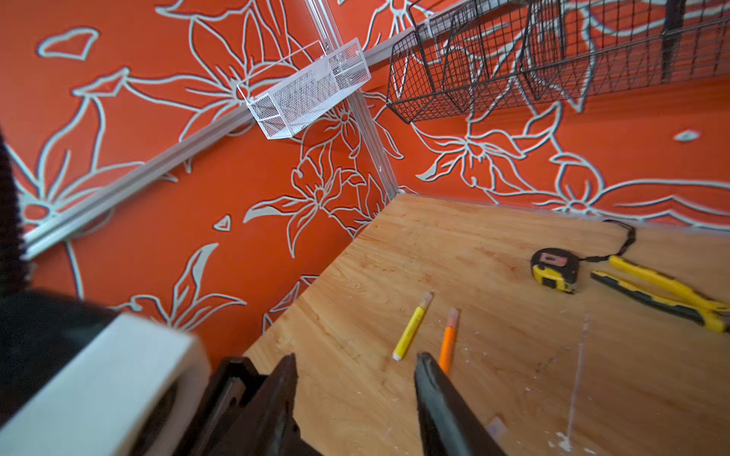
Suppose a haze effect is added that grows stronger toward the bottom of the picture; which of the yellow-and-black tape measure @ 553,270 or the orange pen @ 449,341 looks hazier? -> The orange pen.
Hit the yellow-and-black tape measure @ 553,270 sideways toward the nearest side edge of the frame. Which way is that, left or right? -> Right.
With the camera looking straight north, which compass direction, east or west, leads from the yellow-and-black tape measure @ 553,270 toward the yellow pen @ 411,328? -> West.
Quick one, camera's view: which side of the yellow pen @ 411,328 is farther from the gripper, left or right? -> Right.
